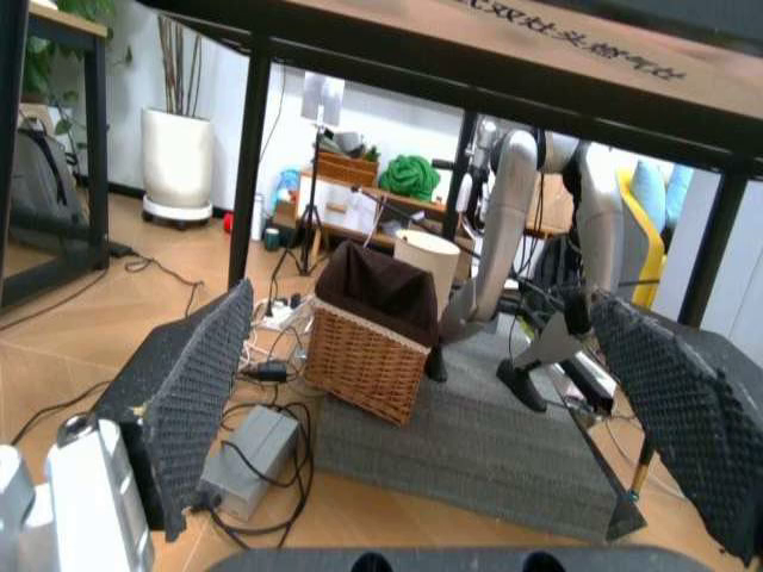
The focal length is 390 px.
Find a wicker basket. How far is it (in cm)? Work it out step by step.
Pixel: (361, 362)
Edges: (311, 341), (417, 387)
Apparent size = √((417 − 311)² + (387 − 341)²) = 116 px
True size ≈ 28.5 cm
Distance from the camera = focal length × true size ÷ apparent size = 390 × 28.5 ÷ 116 = 95.8 cm
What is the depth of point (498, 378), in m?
1.341
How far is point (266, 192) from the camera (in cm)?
260.5
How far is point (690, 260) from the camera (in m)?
1.629
